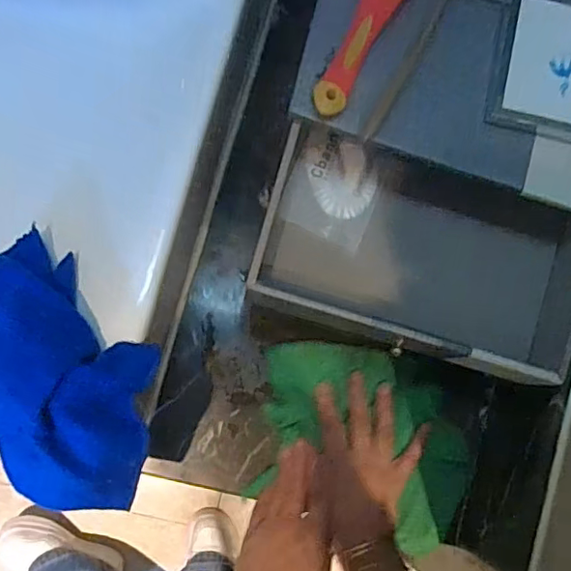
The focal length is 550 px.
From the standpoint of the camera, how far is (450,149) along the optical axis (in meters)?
0.394

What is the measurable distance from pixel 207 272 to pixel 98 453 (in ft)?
0.689

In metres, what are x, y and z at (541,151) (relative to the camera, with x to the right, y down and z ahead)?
(0.179, -0.090, 0.400)

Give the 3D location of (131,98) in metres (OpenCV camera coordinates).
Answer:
(-0.108, -0.129, 0.425)

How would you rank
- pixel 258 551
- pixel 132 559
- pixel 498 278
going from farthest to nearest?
pixel 132 559 → pixel 498 278 → pixel 258 551

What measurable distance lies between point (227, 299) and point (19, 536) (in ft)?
2.462

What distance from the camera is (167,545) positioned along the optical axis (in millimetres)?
1069

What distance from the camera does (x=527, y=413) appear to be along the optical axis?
435mm

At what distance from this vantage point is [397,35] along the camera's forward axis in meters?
0.394

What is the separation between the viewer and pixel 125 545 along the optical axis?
1064 millimetres

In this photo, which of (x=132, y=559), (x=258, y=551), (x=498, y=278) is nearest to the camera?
(x=258, y=551)

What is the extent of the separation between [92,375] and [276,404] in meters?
0.197

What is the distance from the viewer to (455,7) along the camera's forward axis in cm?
40.0

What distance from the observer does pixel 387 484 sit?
0.442 metres

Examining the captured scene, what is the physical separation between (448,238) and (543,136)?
9.3 centimetres

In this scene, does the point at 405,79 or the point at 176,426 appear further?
the point at 176,426

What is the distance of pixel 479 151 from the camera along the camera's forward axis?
396mm

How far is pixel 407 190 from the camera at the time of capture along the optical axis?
441mm

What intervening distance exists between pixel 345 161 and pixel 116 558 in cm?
96.8

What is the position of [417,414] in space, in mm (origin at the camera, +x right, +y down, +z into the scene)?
(118, 116, 474)

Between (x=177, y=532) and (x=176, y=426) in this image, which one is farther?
(x=177, y=532)

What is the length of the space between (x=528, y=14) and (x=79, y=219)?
0.333 metres
